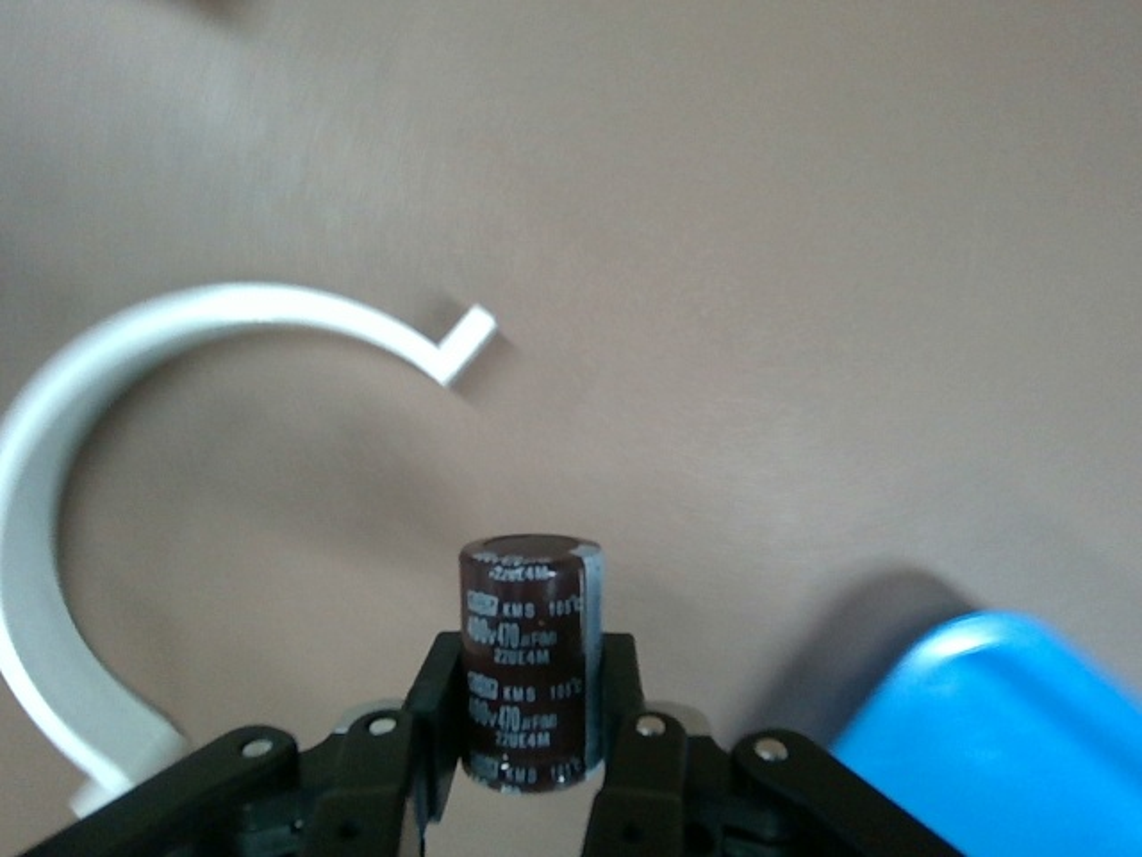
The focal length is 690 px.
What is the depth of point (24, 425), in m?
0.195
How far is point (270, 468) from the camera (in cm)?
22.8
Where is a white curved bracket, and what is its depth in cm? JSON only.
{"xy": [93, 718], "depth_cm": 21.4}
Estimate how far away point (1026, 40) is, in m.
0.246
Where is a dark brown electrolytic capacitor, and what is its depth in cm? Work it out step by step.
Position in the image: (529, 588)
Opposite edges: (463, 663), (598, 663)
Size in pixels = 598 - 463 = 135 px
Actual size ≈ 2.7 cm
Depth = focal length · actual size / size in pixels = 690 · 2.7 / 135 = 13.8 cm
